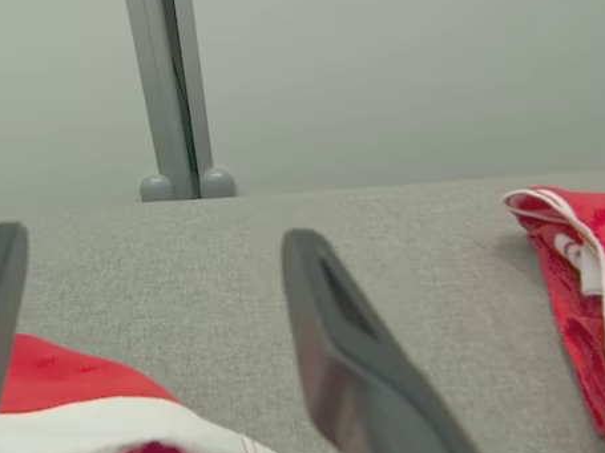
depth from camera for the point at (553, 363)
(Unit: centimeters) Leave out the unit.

29.7

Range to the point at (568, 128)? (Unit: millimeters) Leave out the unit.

733

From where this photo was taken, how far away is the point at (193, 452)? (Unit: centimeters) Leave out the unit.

19.6

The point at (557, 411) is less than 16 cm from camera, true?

No.

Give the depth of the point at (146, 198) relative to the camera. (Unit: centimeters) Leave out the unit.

73.5

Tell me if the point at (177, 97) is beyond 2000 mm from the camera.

No.

